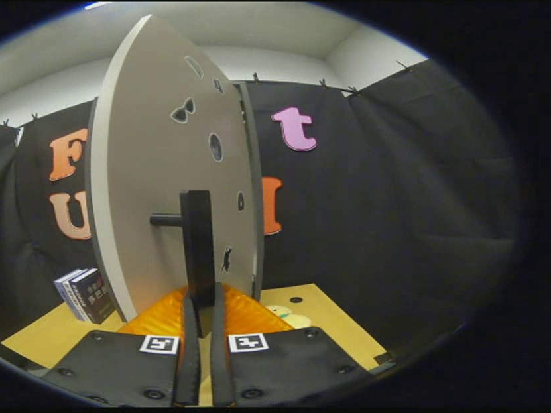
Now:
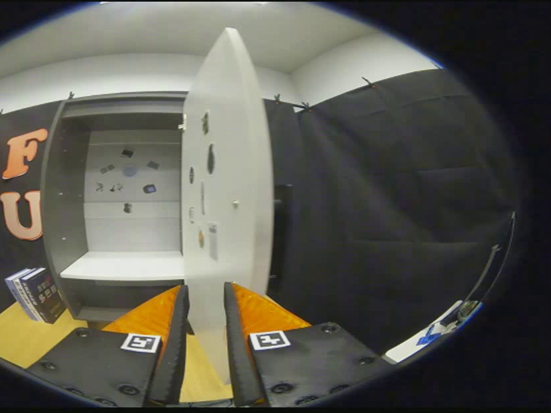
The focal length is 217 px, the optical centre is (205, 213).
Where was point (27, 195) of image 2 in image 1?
[77, 196]
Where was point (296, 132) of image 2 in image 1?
[352, 118]
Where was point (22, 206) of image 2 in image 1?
[73, 206]
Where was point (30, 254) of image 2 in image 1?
[87, 254]
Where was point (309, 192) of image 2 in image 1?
[372, 183]
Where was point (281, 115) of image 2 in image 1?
[332, 100]
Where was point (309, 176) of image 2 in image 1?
[371, 165]
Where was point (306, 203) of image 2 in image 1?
[369, 195]
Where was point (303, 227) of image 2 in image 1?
[367, 221]
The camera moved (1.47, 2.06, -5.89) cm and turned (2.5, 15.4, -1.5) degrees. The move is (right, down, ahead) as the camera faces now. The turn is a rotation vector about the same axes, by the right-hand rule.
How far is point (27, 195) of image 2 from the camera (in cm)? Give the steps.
In image 1: (77, 196)
Lens distortion: too large to triangulate
Depth by eye ≈ 78.6 cm
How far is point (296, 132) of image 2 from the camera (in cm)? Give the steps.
In image 1: (352, 118)
Lens distortion: too large to triangulate
Depth by eye ≈ 113.5 cm
